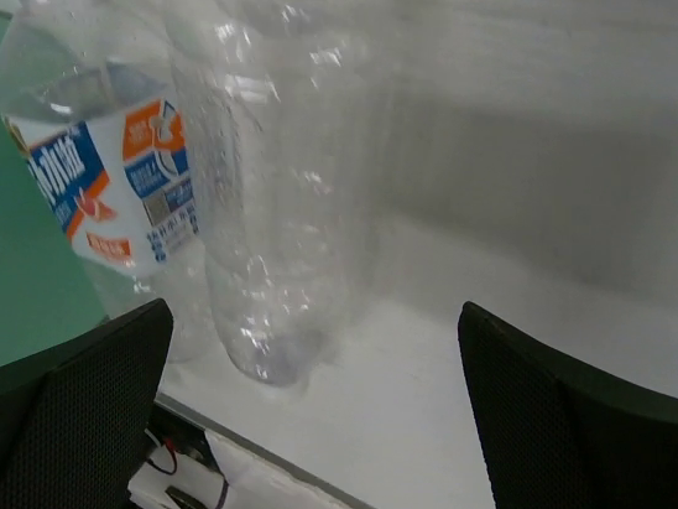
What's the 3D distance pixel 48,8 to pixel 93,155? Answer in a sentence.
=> As the crow flies, pixel 48,8 to pixel 93,155 is 0.052 meters.
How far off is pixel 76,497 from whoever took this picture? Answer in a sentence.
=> In camera coordinates, pixel 76,497 has a depth of 0.094 meters.
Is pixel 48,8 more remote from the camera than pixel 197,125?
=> No.
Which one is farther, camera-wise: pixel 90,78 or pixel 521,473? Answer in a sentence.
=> Of the pair pixel 90,78 and pixel 521,473, the one farther out is pixel 90,78.
